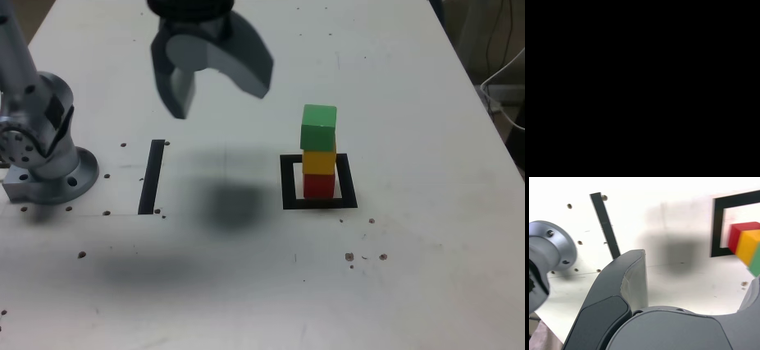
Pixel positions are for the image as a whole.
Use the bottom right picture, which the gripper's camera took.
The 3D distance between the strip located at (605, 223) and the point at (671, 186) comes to 5 in.
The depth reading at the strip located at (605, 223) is 10 in.
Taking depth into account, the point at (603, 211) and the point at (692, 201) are 6 in apart.
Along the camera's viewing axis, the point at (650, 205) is 9 in out.
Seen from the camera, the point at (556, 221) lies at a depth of 10 in.
